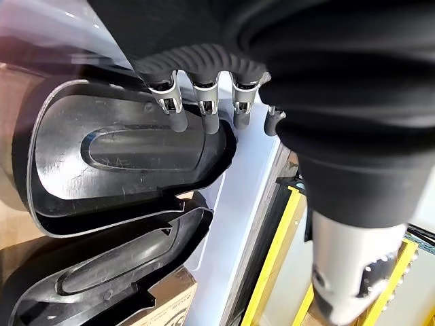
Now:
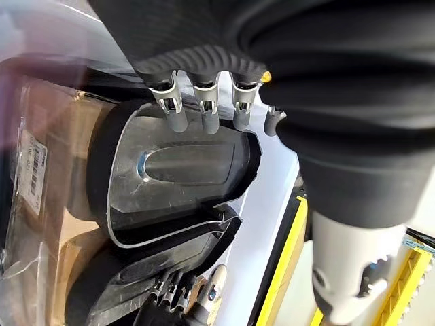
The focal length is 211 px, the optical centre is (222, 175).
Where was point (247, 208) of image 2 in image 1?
[223, 196]
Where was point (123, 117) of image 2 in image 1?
[43, 94]
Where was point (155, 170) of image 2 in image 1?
[103, 155]
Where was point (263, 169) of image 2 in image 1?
[238, 156]
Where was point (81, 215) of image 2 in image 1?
[15, 200]
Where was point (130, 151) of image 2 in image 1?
[68, 132]
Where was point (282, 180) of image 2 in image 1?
[257, 169]
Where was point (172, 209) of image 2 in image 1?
[129, 196]
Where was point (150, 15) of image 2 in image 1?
on the gripper
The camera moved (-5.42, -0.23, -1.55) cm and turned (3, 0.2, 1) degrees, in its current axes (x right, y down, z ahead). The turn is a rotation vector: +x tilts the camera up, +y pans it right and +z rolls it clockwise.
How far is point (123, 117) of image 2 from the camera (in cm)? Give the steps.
Same point in image 1: (43, 94)
Lens distortion: small
With the camera's turn undone = (43, 94) rotated by (-3, -0.2, -1) degrees = (44, 109)
Shift in x = 44 - 123 = -79 px
Pixels from centre = 44 - 222 = -178 px
Depth = (focal length * move right - pixels from centre * move ahead) / shift = (211 * (-5.42) - (-178) * (-1.55)) / (-79) = (-1143.62 - 275.9) / (-79) = -1419.52 / (-79) = 18.0 cm
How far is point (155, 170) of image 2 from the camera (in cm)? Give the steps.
Same point in image 1: (103, 155)
Lens distortion: small
With the camera's turn undone = (103, 155) rotated by (-3, -0.2, -1) degrees = (102, 168)
Shift in x = 102 - 155 = -53 px
Pixels from centre = 102 - 222 = -120 px
Depth = (focal length * move right - pixels from centre * move ahead) / shift = (211 * (-5.42) - (-120) * (-1.55)) / (-53) = (-1143.62 - 186) / (-53) = -1329.62 / (-53) = 25.1 cm
